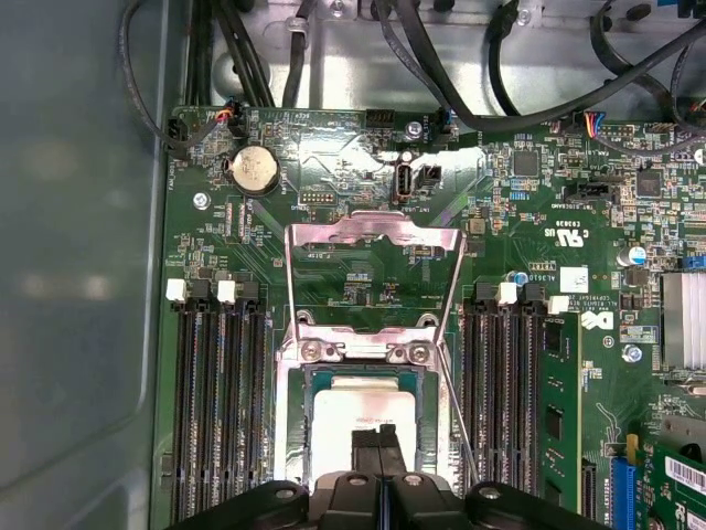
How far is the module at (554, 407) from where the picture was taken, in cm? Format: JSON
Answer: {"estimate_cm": 17.7}
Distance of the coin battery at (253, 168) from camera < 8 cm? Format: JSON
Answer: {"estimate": false}
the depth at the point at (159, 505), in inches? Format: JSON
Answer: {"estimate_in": 7.3}
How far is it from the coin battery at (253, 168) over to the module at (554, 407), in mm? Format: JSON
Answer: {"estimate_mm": 161}
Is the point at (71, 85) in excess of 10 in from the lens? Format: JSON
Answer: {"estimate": false}
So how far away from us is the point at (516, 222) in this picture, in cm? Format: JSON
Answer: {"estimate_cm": 19.8}
